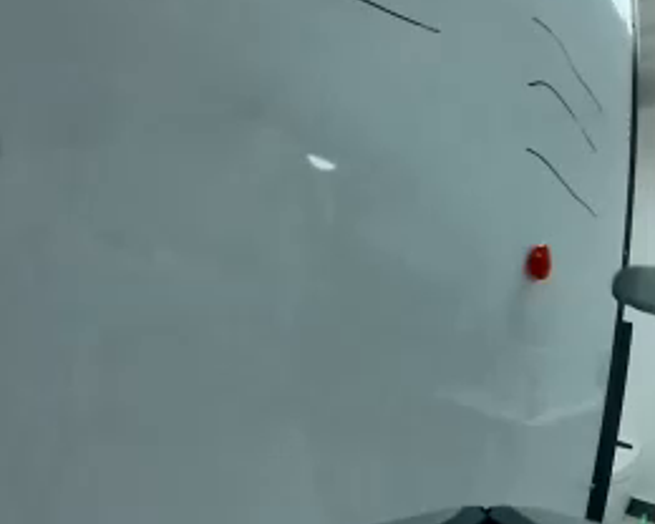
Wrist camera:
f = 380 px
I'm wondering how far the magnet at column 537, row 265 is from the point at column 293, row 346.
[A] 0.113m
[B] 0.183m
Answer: [B]
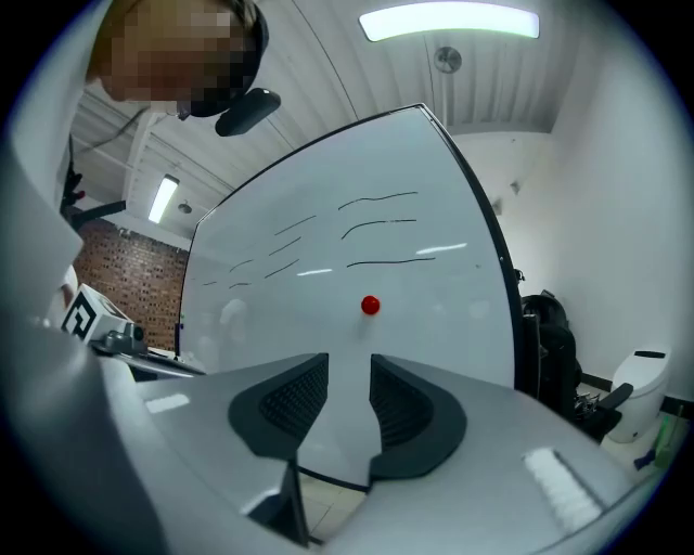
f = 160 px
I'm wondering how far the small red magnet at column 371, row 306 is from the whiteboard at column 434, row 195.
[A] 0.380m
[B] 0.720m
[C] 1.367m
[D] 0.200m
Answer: [D]
